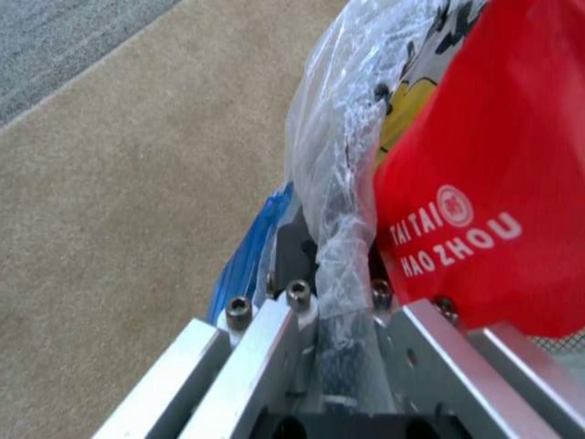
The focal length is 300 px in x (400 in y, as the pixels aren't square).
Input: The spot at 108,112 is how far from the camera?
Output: 46.8 cm
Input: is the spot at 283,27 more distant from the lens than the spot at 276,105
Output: yes
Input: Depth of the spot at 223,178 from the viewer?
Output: 48.8 cm
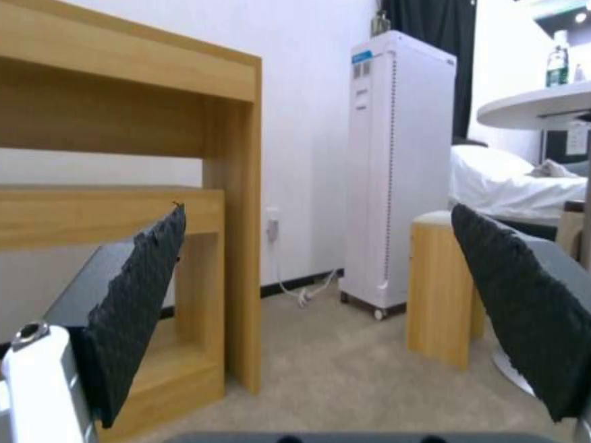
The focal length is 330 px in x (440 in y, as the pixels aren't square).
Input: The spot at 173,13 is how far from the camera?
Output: 132.2 cm
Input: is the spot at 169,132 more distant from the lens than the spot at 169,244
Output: yes
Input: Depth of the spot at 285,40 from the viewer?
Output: 165.7 cm
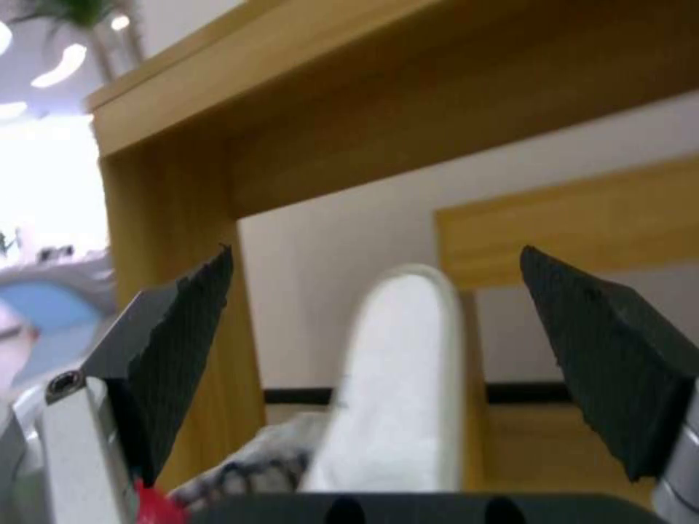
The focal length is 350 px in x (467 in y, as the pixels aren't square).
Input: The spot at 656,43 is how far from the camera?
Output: 59.1 cm
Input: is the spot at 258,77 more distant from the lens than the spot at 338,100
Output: no
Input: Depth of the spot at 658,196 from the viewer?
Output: 37.1 cm
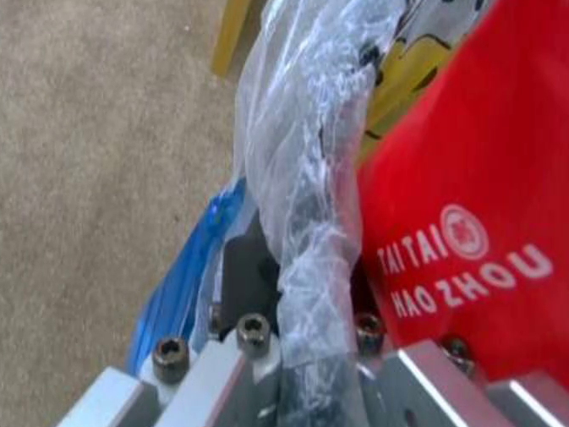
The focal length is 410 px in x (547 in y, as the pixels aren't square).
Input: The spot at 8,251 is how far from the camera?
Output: 40.0 cm
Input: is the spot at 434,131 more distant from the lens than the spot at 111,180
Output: no
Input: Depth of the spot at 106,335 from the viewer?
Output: 40.6 cm
